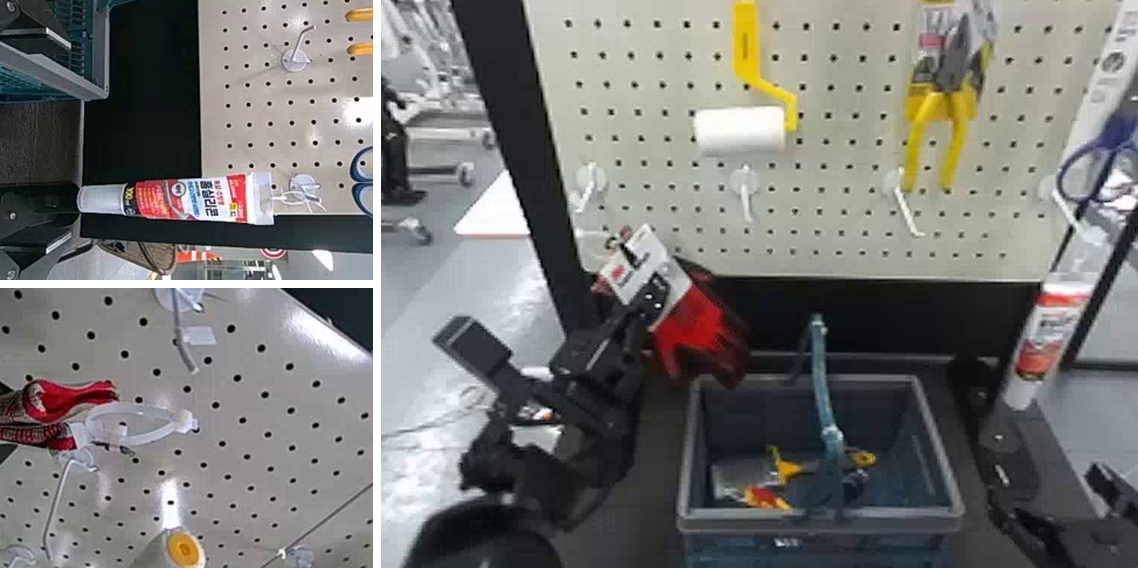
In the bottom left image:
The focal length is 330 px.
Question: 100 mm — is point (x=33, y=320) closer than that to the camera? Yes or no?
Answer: no

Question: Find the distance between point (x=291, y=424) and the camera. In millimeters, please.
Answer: Point (x=291, y=424) sits about 294 mm away.

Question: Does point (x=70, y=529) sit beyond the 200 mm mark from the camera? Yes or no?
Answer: yes

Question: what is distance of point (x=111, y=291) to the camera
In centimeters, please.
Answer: 22.2 cm from the camera.

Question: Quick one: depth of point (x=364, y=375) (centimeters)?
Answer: Looks like 27.4 cm.

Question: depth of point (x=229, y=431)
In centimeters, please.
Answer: 29.3 cm from the camera.

